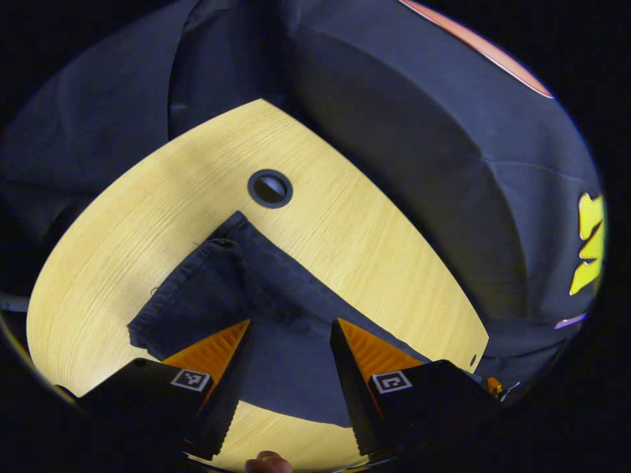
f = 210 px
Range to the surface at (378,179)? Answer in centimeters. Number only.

40.2

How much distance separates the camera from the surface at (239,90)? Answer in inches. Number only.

14.1

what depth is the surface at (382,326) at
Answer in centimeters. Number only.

33.0

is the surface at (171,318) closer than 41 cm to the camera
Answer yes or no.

Yes.

